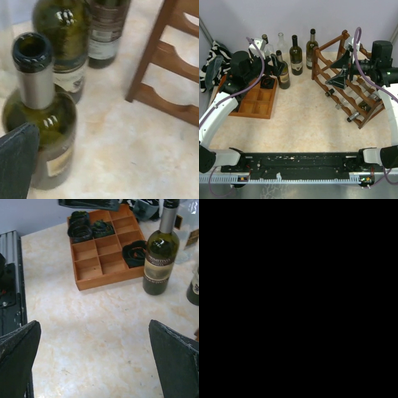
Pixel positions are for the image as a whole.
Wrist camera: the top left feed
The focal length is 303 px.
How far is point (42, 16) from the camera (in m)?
0.34
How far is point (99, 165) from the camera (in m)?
0.47
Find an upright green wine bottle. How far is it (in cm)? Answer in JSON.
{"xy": [40, 113], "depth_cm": 26.9}
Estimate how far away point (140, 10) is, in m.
0.66
